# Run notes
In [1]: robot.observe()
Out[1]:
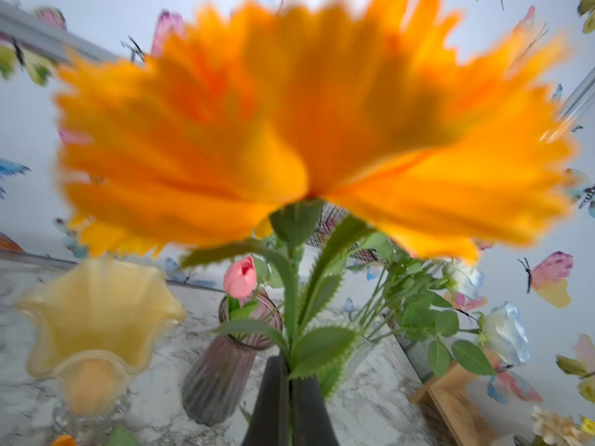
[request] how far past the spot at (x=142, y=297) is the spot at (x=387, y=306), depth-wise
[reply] 19.8 cm
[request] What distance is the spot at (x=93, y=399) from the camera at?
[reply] 27.3 cm
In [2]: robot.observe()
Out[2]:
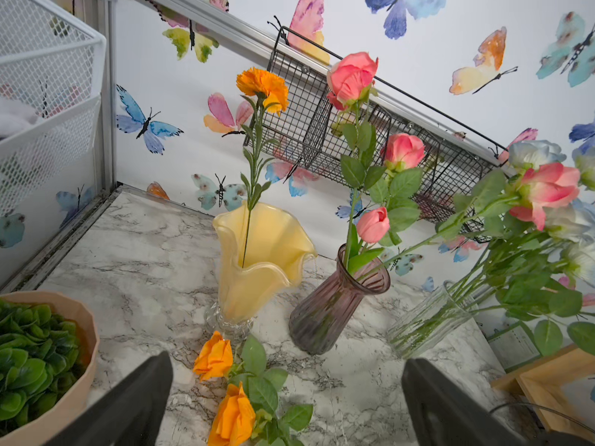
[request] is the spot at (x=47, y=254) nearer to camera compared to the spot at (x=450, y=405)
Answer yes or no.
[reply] no
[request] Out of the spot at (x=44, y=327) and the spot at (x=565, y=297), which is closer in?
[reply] the spot at (x=44, y=327)
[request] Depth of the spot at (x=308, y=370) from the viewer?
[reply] 47.4 cm
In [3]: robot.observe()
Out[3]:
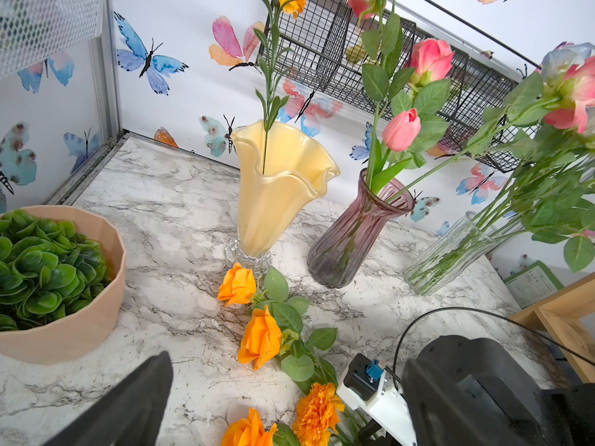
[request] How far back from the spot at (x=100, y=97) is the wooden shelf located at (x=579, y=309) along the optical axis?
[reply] 12.3 cm
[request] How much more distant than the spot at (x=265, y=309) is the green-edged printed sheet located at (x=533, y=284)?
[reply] 42.5 cm
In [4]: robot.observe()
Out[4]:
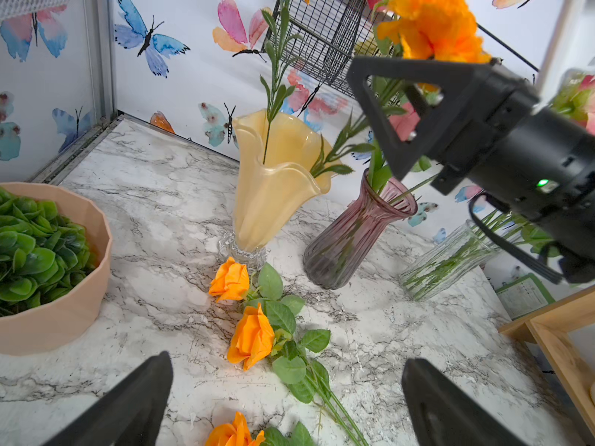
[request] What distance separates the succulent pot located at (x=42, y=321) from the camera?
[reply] 20.3 cm
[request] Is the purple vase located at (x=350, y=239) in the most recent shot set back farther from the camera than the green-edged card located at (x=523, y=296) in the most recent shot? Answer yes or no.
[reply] no
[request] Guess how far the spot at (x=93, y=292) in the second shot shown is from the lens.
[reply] 39.9 cm
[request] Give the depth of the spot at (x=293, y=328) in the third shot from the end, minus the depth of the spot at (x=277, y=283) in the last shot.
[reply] 8.2 cm
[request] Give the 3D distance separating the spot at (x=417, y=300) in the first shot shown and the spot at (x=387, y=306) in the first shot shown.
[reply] 6.3 cm
